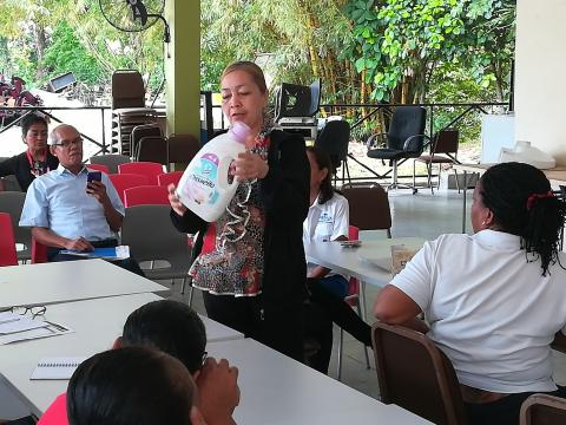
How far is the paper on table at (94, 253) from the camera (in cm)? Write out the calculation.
Edge pixels: (60, 253), (129, 247)
True span ≈ 33.4 cm
Apparent span = √((129 − 60)² + (253 − 247)²) = 69 px
Focal length ≈ 890 px
Depth = focal length × true span ÷ apparent span = 890 × 33.4 ÷ 69 = 430.8 cm
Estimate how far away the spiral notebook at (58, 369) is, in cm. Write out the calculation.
Edge pixels: (29, 379), (87, 357)
True span ≈ 16.1 cm
Apparent span = √((87 − 29)² + (379 − 357)²) = 62 px
Depth = focal length × true span ÷ apparent span = 890 × 16.1 ÷ 62 = 231.1 cm
